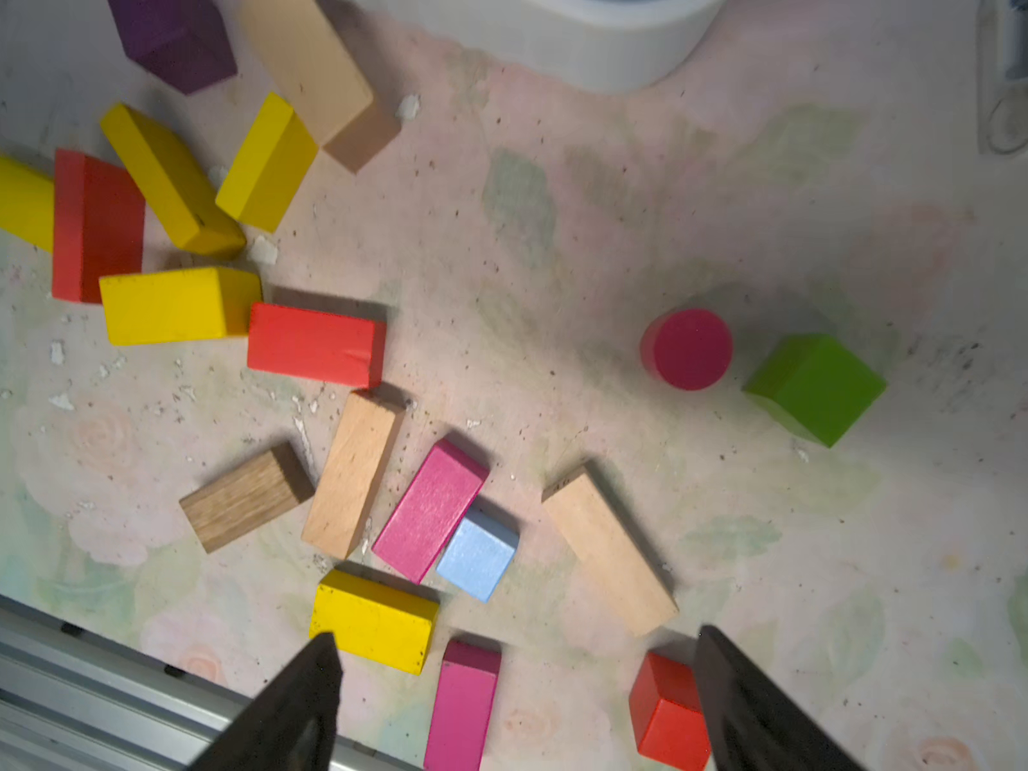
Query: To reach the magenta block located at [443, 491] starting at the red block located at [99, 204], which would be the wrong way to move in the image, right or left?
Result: Left
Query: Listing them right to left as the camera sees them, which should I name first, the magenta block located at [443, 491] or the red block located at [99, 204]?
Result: The magenta block
